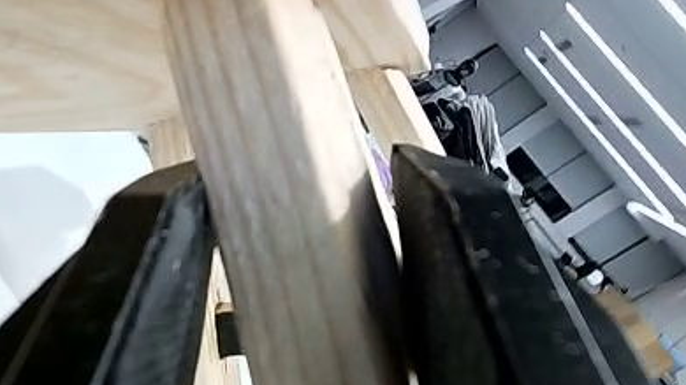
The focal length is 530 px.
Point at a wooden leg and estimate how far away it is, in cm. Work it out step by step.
Position in the image: (270, 115)
Opposite edges: (228, 267), (383, 228)
Size in the image = √((383 - 228)² + (267 - 228)²) = 160 px
True size ≈ 2.5 cm
Distance from the camera = focal length · true size / size in the image = 530 · 2.5 / 160 = 8.3 cm
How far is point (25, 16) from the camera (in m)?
0.09
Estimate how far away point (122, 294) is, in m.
0.06
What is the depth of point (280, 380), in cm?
7.8
